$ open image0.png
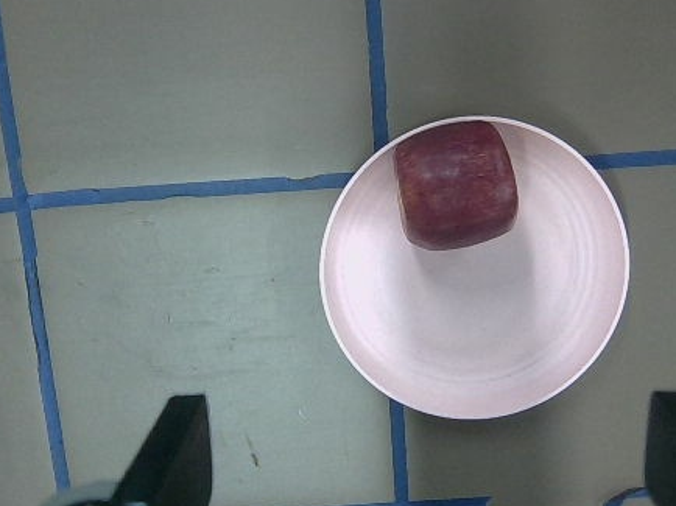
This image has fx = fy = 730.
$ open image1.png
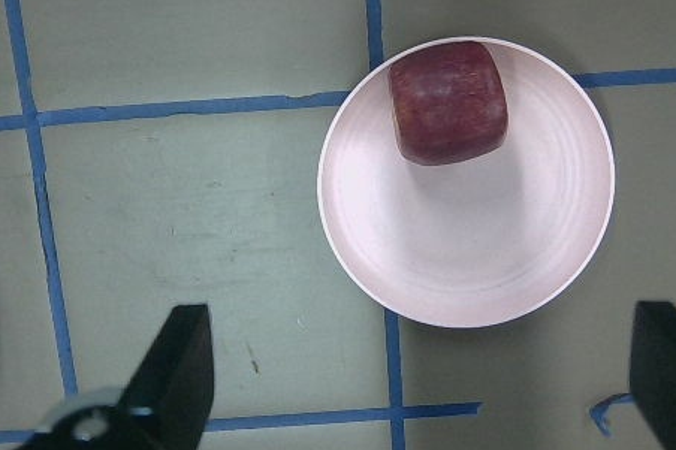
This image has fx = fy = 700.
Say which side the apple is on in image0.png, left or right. right
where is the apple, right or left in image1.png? right
